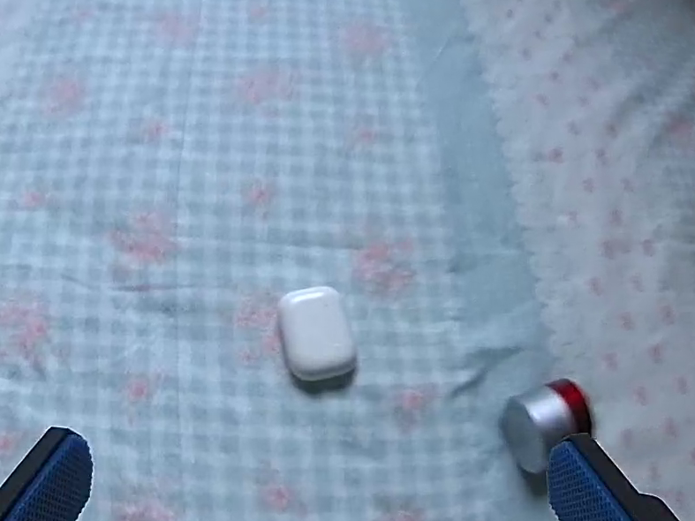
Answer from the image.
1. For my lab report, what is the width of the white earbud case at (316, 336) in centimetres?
approximately 4.4cm
